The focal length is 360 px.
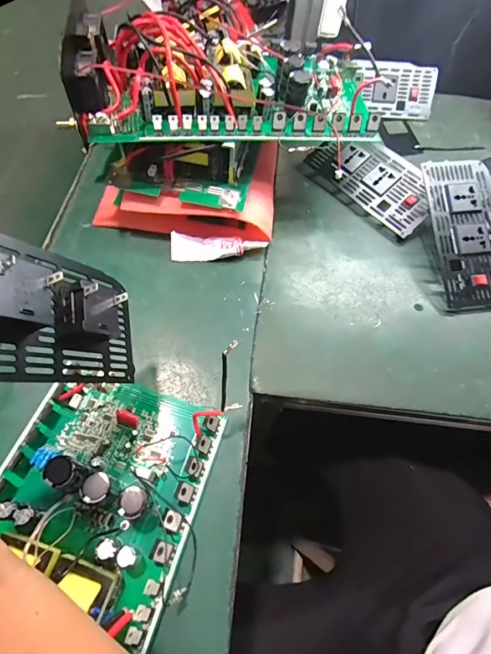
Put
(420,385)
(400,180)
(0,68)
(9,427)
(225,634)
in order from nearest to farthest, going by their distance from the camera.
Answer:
(225,634) < (9,427) < (420,385) < (400,180) < (0,68)

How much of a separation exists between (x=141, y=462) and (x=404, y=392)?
0.930 ft

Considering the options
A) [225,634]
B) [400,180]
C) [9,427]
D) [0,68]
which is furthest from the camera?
[0,68]

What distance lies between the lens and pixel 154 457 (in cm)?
34.5

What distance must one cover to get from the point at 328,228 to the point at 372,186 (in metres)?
0.090

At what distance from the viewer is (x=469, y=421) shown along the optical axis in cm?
38.9

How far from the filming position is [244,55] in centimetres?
43.0

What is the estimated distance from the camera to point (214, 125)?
392mm

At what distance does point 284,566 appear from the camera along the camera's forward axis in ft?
3.050

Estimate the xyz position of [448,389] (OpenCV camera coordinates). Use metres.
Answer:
(0.222, 0.068, 0.398)

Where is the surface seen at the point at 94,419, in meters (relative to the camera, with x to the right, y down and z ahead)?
(-0.152, 0.093, 0.356)

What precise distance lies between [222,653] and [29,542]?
0.177m

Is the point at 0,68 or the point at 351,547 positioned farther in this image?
the point at 0,68

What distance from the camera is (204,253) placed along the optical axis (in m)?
0.461

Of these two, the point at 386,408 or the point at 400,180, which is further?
the point at 400,180

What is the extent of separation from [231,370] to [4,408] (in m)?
0.232

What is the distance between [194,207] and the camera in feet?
1.430

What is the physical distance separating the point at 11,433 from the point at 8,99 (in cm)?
60.9

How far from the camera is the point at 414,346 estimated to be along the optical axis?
42.0 centimetres

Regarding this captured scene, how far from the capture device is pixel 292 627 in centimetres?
44.3

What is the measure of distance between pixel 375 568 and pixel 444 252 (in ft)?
1.325

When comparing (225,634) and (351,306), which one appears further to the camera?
(351,306)

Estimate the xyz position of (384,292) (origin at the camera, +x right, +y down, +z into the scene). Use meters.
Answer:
(0.175, -0.044, 0.454)
